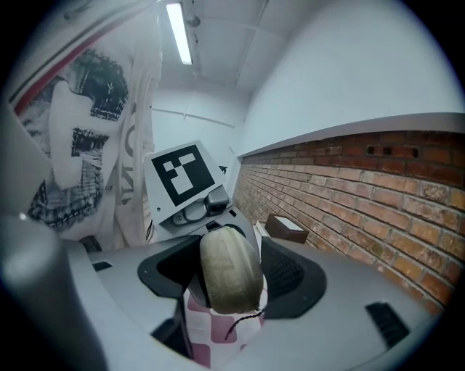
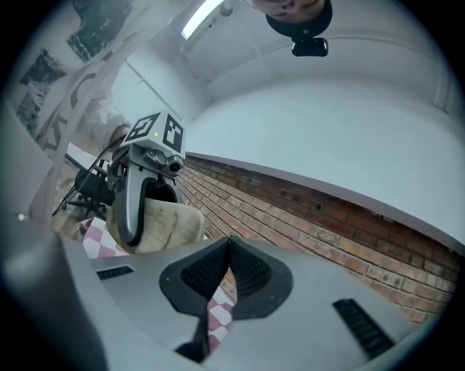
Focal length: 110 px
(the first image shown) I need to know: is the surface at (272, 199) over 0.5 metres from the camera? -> Yes.
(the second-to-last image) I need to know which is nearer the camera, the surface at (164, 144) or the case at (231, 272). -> The case at (231, 272).
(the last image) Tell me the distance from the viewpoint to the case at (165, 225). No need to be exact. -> 0.10 metres.
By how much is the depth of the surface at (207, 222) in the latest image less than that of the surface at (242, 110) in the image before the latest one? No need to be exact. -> 1.31 metres.
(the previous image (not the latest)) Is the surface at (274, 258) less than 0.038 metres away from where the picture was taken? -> No.
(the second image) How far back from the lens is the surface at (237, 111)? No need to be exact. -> 1.09 metres.
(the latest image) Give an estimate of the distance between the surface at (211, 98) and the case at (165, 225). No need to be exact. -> 2.71 metres.
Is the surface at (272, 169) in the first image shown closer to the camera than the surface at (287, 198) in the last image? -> No.
